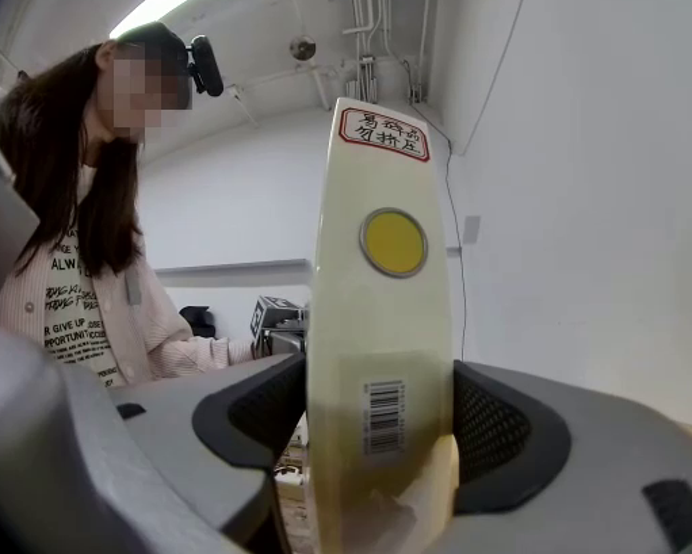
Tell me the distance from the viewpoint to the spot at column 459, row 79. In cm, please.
85.0 cm
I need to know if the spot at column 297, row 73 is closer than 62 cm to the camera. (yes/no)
No
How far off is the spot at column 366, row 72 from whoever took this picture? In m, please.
1.205 m
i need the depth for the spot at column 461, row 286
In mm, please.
1186 mm
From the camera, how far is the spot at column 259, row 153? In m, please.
1.600 m
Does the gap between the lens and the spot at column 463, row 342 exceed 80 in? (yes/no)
No
